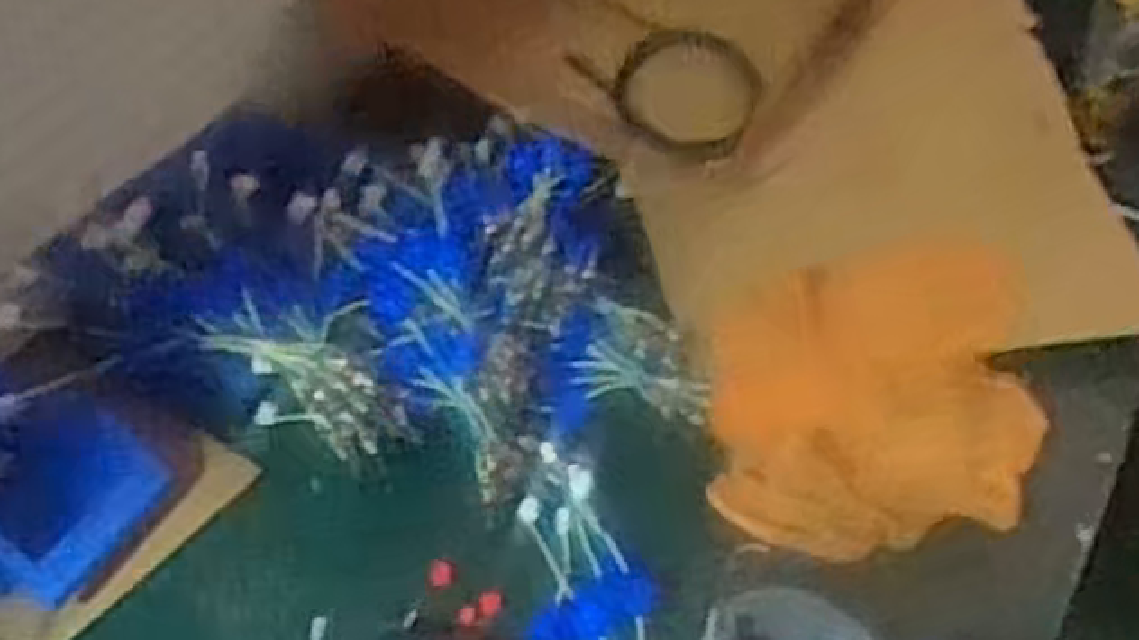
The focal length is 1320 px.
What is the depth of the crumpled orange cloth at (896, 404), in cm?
98.4
